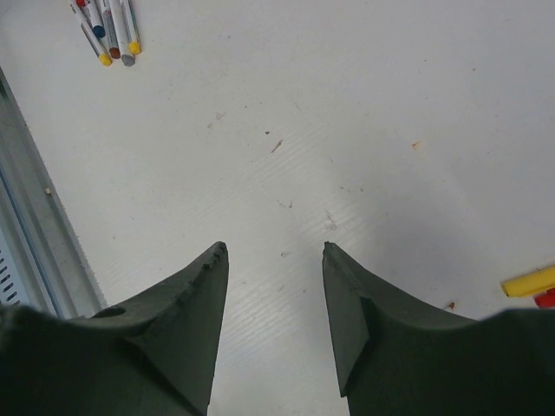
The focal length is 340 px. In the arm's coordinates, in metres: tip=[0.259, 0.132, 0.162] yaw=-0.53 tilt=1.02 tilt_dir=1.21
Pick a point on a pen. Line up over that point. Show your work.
Pen: at (105, 60)
Spot straight below the gripper: (322, 250)
Error right in the image ≈ -0.231 m
Error up in the image ≈ 0.204 m
Image right, in the arm's axes = (cos(yaw), sin(yaw)) = (cos(-0.53), sin(-0.53)) = (0.863, -0.506)
Image up, in the arm's axes = (-sin(yaw), cos(yaw)) = (0.506, 0.863)
Move = error right × image right + error up × image up = -0.231 × (0.863, -0.506) + 0.204 × (0.506, 0.863) = (-0.096, 0.293) m
Goal = tip + move = (0.259, 0.132) + (-0.096, 0.293) = (0.163, 0.425) m
Distance to move = √((-0.096)² + 0.293²) = 0.308 m
Already lined up (within 0.02 m)? 0.308 ≥ 0.02, so no
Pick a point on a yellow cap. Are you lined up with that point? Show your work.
Yellow cap: at (133, 47)
Spot straight below the gripper: (322, 250)
Error right in the image ≈ -0.194 m
Error up in the image ≈ 0.212 m
Image right, in the arm's axes = (cos(yaw), sin(yaw)) = (cos(-0.53), sin(-0.53)) = (0.863, -0.506)
Image up, in the arm's axes = (-sin(yaw), cos(yaw)) = (0.506, 0.863)
Move = error right × image right + error up × image up = -0.194 × (0.863, -0.506) + 0.212 × (0.506, 0.863) = (-0.060, 0.281) m
Goal = tip + move = (0.259, 0.132) + (-0.060, 0.281) = (0.199, 0.413) m
Distance to move = √((-0.060)² + 0.281²) = 0.287 m
Lined up (within 0.02 m)? 0.287 ≥ 0.02, so no
